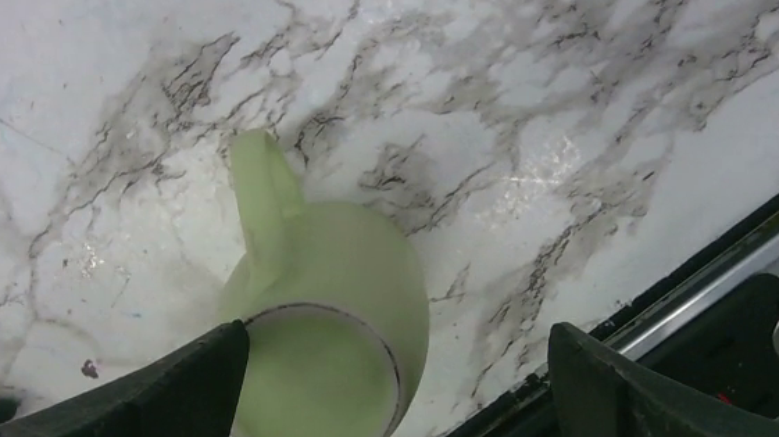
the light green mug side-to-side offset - Left by 0.02 metres
